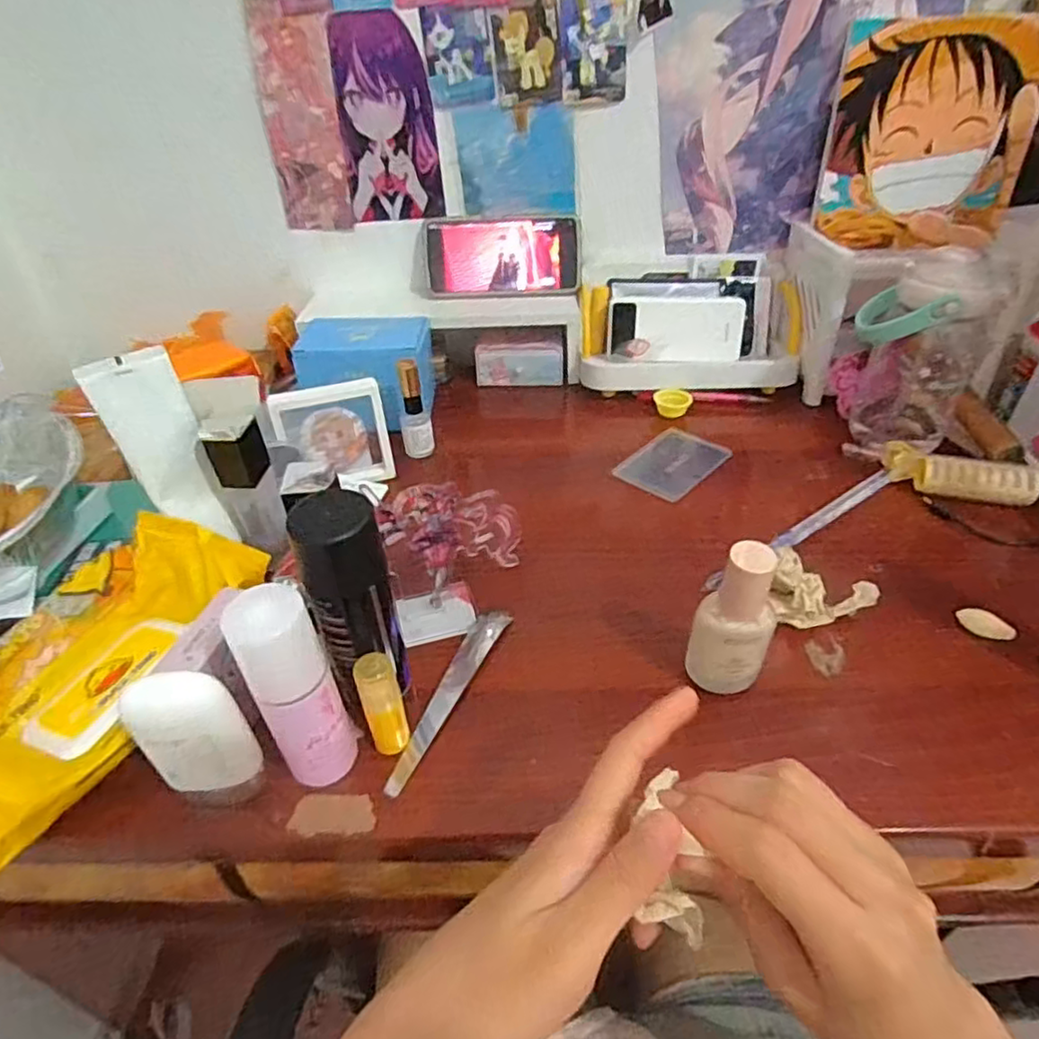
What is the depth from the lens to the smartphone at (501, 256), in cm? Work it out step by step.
Edges: (425, 258), (578, 253)
Real size across the view: about 16.7 cm
Apparent size = sqrt((578 - 425)^2 + (258 - 253)^2) = 153 px
Focal length: about 650 px
Distance from the camera = focal length * real size / apparent size = 650 * 16.7 / 153 = 70.9 cm
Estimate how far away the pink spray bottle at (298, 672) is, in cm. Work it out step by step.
Edges: (249, 588), (334, 784)
Real size across the view: about 10.9 cm
Apparent size = sqrt((334 - 249)^2 + (784 - 588)^2) = 214 px
Distance from the camera = focal length * real size / apparent size = 650 * 10.9 / 214 = 33.1 cm
